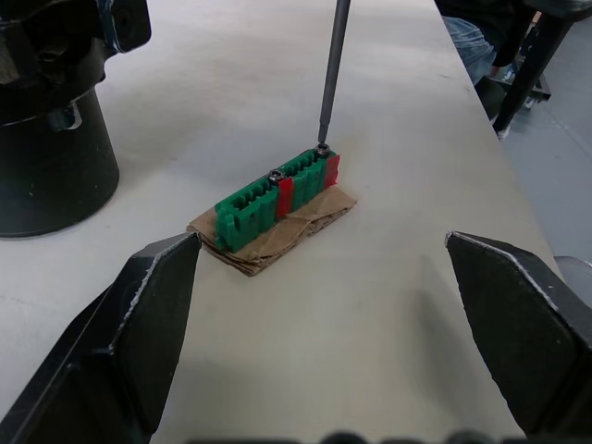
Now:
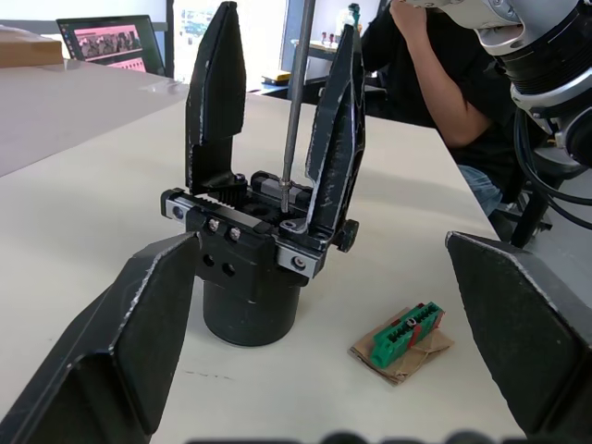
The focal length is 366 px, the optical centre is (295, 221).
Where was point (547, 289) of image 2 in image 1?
on the gripper
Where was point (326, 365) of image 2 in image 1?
hidden
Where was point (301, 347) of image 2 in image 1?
[113, 225]
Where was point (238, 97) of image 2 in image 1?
out of view
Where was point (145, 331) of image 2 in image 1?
on the gripper
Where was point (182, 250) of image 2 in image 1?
on the gripper
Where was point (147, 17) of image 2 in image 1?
out of view
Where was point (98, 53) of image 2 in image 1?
out of view
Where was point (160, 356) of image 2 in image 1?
on the gripper
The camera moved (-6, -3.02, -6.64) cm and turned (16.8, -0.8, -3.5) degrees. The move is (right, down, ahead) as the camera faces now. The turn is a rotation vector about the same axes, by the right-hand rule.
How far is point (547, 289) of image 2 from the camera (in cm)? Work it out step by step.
Same point in image 1: it moves with the camera, so can't triangulate
Estimated depth ≈ 6.7 cm
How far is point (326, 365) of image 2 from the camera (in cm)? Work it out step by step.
Same point in image 1: hidden, so can't triangulate
Estimated depth ≈ 17.0 cm
